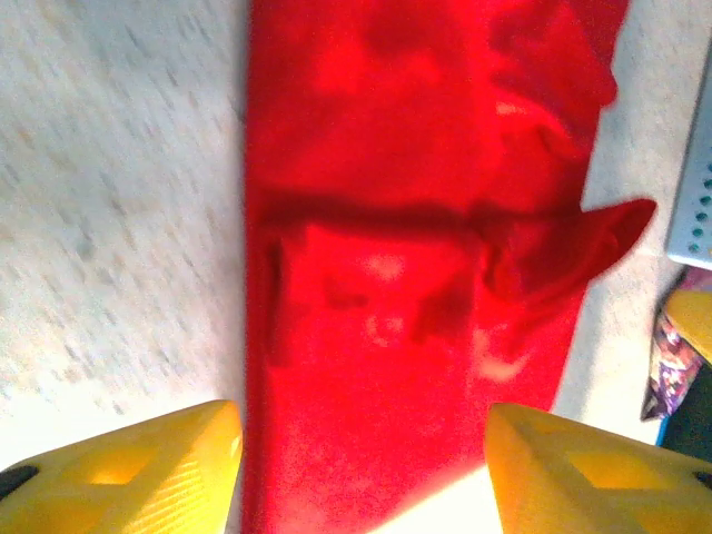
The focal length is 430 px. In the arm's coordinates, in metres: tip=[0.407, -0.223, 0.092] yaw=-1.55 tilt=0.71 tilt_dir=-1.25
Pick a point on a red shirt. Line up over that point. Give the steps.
Red shirt: pixel (423, 256)
Spot straight below the gripper: (220, 314)
Error right in the image: about 0.074 m
Error up in the image: about 0.015 m
Image right, in the arm's axes = (cos(yaw), sin(yaw)) = (cos(-1.55), sin(-1.55)) = (0.021, -1.000)
Image up, in the arm's axes = (-sin(yaw), cos(yaw)) = (1.000, 0.021)
Move = error right * image right + error up * image up = 0.074 * (0.021, -1.000) + 0.015 * (1.000, 0.021) = (0.017, -0.074) m
Target = tip + move = (0.407, -0.223) + (0.017, -0.074) = (0.424, -0.297) m
Length of the move = sqrt(0.017^2 + (-0.074)^2) = 0.076 m
Lined up already (within 0.02 m)? 0.076 >= 0.02, so no
